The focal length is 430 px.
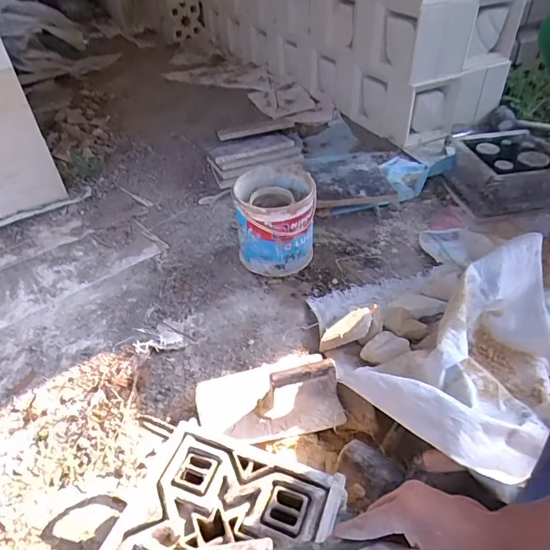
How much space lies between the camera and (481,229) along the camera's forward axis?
3.627 feet

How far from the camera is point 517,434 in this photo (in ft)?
1.858

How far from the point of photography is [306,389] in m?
0.718

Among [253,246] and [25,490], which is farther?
[253,246]

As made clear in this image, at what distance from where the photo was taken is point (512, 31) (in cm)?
192.7

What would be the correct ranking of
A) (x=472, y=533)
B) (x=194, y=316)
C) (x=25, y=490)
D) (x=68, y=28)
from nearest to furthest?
(x=472, y=533) < (x=25, y=490) < (x=194, y=316) < (x=68, y=28)

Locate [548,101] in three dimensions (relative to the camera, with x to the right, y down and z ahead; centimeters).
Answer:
(112.4, -71.4, 176.5)

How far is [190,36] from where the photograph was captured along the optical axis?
219.8cm

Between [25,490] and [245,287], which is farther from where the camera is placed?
[245,287]

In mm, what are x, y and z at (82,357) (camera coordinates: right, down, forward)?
(-373, 160, 833)

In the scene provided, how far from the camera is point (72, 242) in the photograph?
1150 mm

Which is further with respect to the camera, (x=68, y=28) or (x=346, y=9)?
(x=68, y=28)

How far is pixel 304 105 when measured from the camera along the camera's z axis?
5.255 feet

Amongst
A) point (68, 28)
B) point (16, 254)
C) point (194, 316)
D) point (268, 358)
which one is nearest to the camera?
point (268, 358)

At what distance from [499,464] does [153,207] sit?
3.376ft

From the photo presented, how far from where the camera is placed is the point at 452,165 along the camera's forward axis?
1.261 meters

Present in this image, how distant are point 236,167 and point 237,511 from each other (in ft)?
3.076

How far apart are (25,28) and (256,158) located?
59.16 inches

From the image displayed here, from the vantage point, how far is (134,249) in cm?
108.5

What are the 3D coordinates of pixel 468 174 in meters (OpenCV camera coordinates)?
(0.538, -0.279, 1.197)

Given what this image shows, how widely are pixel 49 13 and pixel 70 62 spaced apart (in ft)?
0.758

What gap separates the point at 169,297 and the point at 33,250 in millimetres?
465

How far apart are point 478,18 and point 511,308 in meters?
1.306
